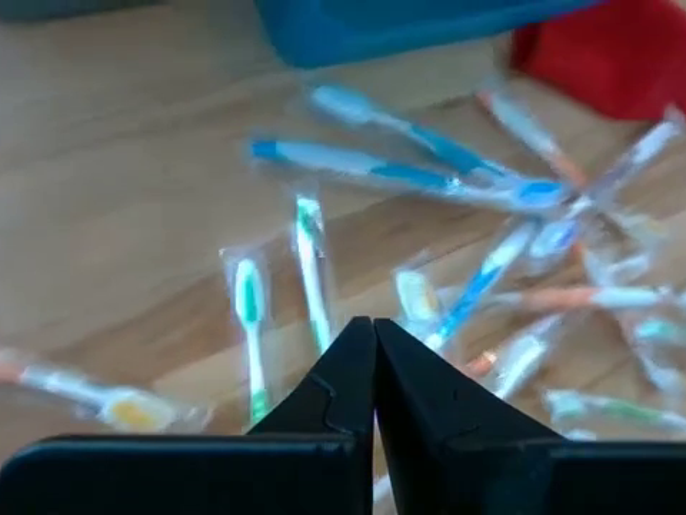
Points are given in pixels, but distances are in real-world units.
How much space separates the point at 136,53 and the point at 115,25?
0.01m

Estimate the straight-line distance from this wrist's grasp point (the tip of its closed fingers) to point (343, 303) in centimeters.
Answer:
14.6

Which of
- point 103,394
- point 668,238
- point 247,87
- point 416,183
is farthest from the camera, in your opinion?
point 668,238

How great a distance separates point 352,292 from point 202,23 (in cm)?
15.3

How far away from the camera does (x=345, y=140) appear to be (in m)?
0.25

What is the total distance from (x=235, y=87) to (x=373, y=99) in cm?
7.6

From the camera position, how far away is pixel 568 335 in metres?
0.33

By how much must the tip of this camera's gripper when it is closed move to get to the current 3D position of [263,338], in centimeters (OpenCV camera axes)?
(-4.7, 2.1, 12.7)

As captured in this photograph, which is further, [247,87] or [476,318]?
[476,318]

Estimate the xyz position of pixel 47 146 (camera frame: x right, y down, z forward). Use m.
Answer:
(-0.125, -0.047, 0.190)

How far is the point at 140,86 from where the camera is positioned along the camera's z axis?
0.669ft

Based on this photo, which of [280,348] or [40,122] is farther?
[280,348]

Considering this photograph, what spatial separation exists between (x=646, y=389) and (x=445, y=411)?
1.301 ft

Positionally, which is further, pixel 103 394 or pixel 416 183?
pixel 416 183

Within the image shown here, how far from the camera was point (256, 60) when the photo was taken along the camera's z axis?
22.5 cm

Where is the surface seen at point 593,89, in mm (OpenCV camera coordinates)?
(169, -113, 318)

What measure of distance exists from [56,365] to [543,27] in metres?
0.33

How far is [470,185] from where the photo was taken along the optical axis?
0.919 feet

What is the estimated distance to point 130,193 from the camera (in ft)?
0.68

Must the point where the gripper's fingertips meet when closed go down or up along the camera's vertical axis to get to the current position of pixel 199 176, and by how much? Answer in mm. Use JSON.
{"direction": "up", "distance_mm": 58}

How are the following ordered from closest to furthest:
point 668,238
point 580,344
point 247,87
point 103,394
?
point 103,394, point 247,87, point 580,344, point 668,238

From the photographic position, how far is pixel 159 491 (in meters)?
0.04

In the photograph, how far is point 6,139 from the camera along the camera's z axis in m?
0.18

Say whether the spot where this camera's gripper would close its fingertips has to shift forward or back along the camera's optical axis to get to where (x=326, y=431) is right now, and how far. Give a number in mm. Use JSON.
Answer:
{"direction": "back", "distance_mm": 52}

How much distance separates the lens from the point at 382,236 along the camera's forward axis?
0.26 meters

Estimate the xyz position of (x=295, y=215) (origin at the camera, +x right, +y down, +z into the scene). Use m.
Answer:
(-0.025, -0.022, 0.239)

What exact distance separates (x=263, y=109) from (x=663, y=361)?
36.7cm
